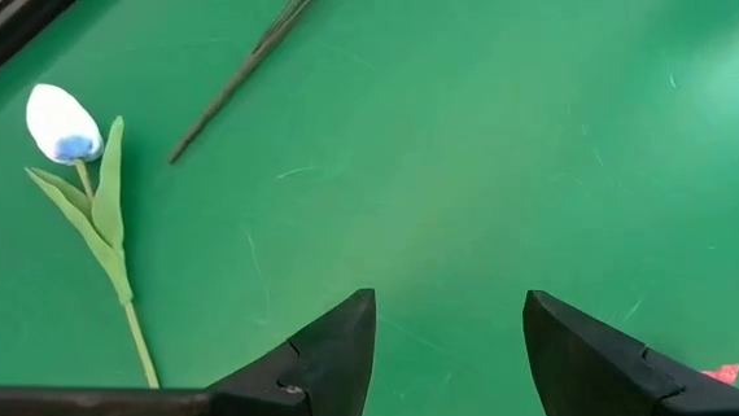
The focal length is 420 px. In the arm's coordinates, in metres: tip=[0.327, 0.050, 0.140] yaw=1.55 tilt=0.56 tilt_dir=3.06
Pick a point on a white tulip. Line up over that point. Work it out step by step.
White tulip: pixel (62, 127)
Going straight down, the gripper lands at: (408, 320)
Gap right in the image ≈ -0.210 m
Gap up in the image ≈ 0.115 m
Image right, in the arm's axes = (cos(yaw), sin(yaw)) = (cos(1.55), sin(1.55)) = (0.021, 1.000)
Image up, in the arm's axes = (-sin(yaw), cos(yaw)) = (-1.000, 0.021)
Move = gap right · image right + gap up · image up = -0.210 · (0.021, 1.000) + 0.115 · (-1.000, 0.021) = (-0.119, -0.208) m
Target = tip + move = (0.327, 0.050) + (-0.119, -0.208) = (0.208, -0.158) m
Distance to move = √((-0.119)² + (-0.208)²) = 0.240 m
Lined up before moving (within 0.02 m)? 0.240 ≥ 0.02, so no
